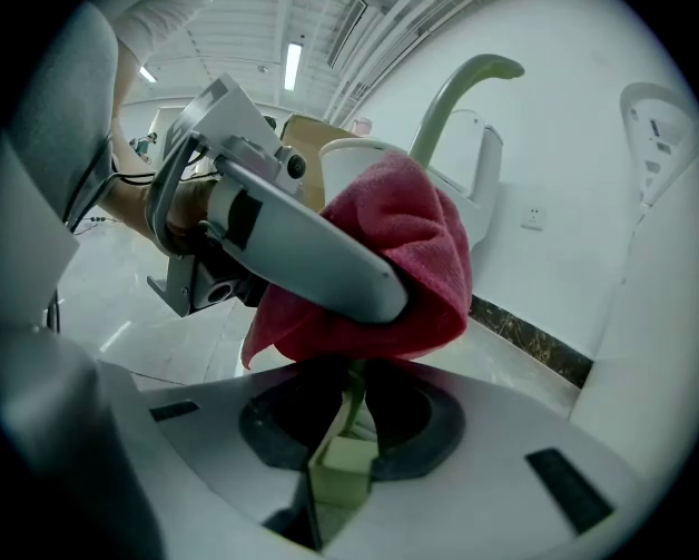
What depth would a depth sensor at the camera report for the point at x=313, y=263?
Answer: 3 in
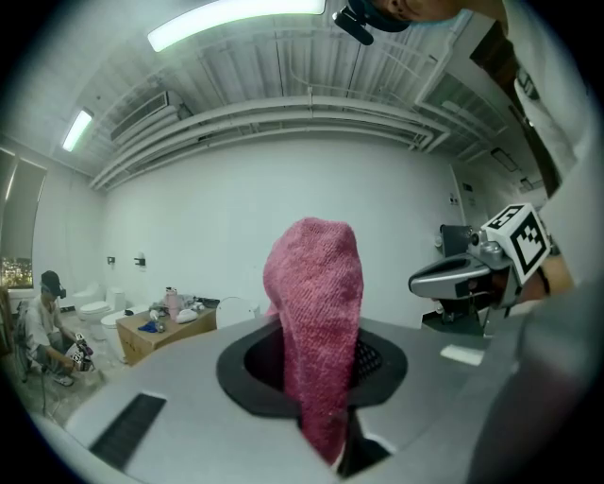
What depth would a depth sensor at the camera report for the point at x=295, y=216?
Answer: 54 in
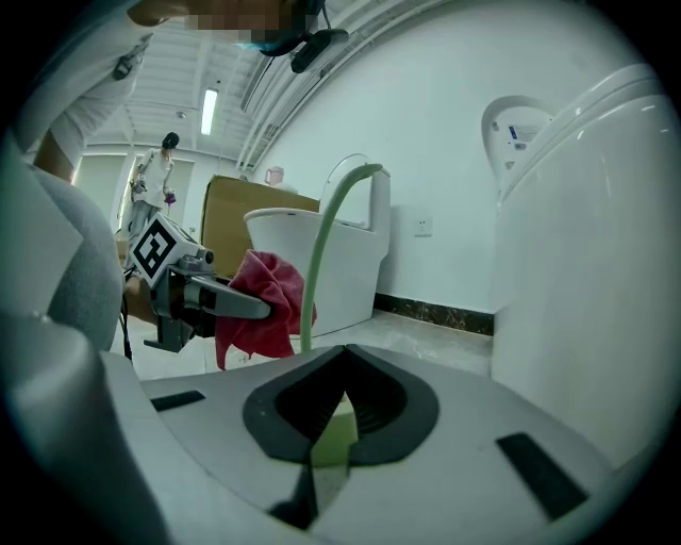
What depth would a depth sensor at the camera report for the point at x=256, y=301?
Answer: 7 in
